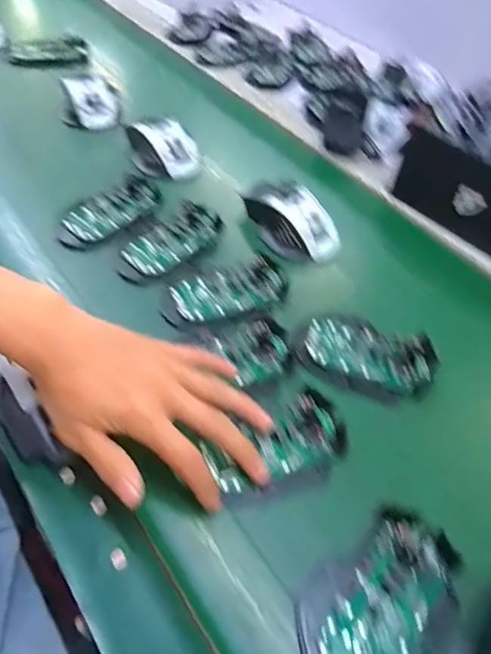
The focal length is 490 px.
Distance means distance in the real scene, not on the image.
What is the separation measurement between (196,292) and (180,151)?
21.2cm

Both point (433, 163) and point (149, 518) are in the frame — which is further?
point (433, 163)

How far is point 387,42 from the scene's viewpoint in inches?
40.71

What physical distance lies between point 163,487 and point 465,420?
519mm

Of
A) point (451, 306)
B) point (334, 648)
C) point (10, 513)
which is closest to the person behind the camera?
point (334, 648)

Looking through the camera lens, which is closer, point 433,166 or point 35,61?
point 433,166

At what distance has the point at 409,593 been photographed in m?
0.294

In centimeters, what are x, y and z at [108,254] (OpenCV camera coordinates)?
(-13.4, -7.1, 48.1)

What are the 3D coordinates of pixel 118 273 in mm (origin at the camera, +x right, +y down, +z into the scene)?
(-121, -51, 471)

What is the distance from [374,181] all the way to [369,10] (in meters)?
0.677

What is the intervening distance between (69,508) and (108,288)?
216mm

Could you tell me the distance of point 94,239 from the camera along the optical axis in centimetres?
48.3

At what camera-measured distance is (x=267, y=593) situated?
30.5 centimetres

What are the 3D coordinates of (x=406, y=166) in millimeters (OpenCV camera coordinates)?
(202, -201, 616)

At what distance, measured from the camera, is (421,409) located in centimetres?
76.6

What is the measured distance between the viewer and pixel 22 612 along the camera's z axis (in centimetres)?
41.9

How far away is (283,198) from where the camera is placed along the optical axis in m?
0.494

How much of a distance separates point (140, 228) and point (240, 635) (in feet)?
1.161

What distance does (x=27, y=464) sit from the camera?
34.0 cm

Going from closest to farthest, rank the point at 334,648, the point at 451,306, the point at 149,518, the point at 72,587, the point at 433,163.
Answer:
the point at 334,648 < the point at 72,587 < the point at 149,518 < the point at 433,163 < the point at 451,306

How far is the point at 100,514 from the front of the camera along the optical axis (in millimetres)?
326

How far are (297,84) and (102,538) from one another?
0.648 meters

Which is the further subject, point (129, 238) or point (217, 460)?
point (129, 238)
